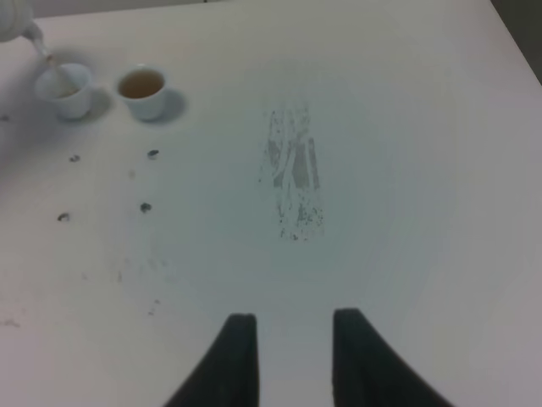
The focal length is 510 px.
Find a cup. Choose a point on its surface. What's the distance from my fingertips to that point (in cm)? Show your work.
Where the fingertips would meet: at (289, 337), depth: about 12.0 cm
Cup: at (141, 86), depth: about 52.5 cm
Ahead = object depth - fingertip depth = 52.5 - 12.0 = 40.5 cm
Right of the fingertips: about -13.5 cm
Down from the fingertips: about -15.3 cm
Distance = sqrt(ahead^2 + right^2 + down^2) = sqrt(40.5^2 + (-13.5)^2 + (-15.3)^2) = 45.3 cm
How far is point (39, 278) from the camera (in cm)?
41.8
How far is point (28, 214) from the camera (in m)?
0.463
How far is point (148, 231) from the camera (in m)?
0.442
